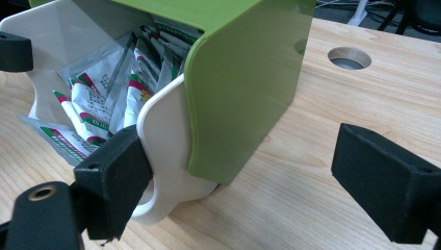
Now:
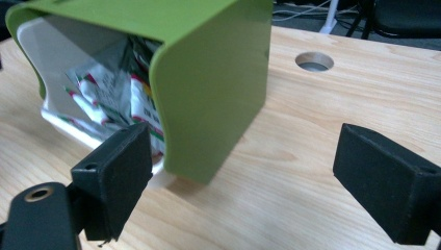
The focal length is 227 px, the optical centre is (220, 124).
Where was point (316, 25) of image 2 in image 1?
[344, 16]
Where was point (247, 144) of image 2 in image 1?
[272, 144]
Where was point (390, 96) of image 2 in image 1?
[436, 103]
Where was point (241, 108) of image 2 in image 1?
[270, 106]
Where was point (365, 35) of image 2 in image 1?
[400, 31]
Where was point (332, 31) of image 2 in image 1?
[361, 24]
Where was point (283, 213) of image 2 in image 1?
[308, 223]
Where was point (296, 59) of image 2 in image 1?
[329, 55]
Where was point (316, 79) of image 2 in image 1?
[351, 78]
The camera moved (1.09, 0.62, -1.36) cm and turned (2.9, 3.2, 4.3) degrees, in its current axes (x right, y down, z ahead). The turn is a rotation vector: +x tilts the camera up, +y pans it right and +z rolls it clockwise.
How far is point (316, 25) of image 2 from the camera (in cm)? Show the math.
In image 1: (344, 16)
Lens distortion: small
Without the rotation = (344, 16) rotated by (-2.9, -3.2, -4.3) degrees = (318, 24)
Shift in x = 318 - 316 = 2 px, too small to triangulate
Depth ≈ 167.0 cm
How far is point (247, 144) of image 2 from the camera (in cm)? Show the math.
In image 1: (272, 144)
Lens distortion: small
Without the rotation = (272, 144) rotated by (-2.9, -3.2, -4.3) degrees = (261, 152)
Shift in x = 261 - 247 = 14 px
Pixels from centre = 261 - 220 = 41 px
Depth = (focal length · move right - pixels from centre · move ahead) / shift = (227 · 1.09 - 41 · (-1.36)) / 14 = (247.43 - (-55.76)) / 14 = 303.19 / 14 = 21.7 cm
